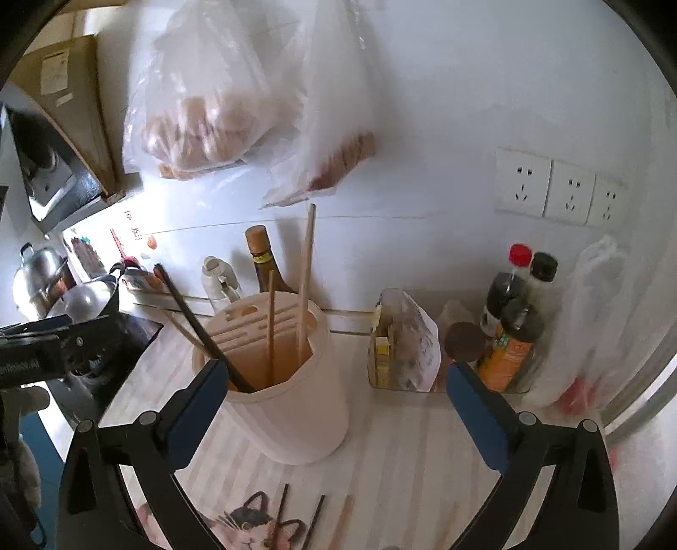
- Can you see the holder? Write 1 for yes and 0 for no.
- 1
- Give the depth of the spot at pixel (437, 416) relative to the camera. A rough figure will do.
- The camera is separated from the spot at pixel (437, 416) by 35 centimetres.
- Give a pixel on the counter, and its distance along the optical axis in cm.
- (415, 466), 29 centimetres
